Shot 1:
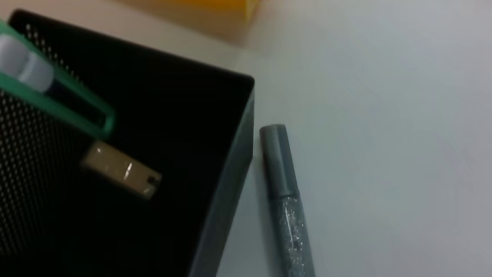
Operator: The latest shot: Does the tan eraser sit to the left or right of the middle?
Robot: Left
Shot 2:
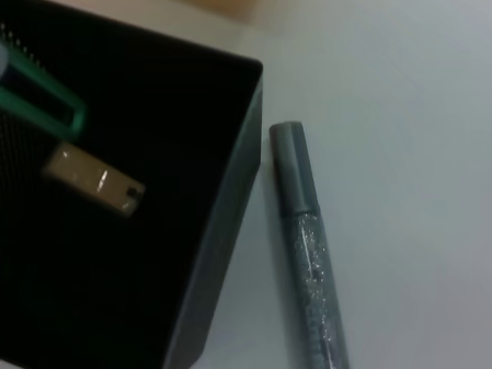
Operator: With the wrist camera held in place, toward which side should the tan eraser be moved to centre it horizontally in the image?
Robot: Right
